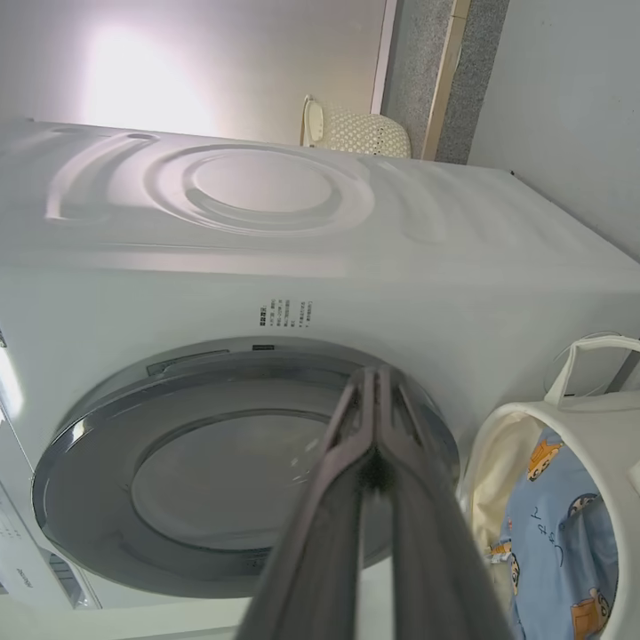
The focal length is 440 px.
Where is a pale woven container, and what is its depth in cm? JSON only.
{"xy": [355, 134], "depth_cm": 98.8}
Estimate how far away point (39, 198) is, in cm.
40.8
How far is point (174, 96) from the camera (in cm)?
111.1
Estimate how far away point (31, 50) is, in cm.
97.8
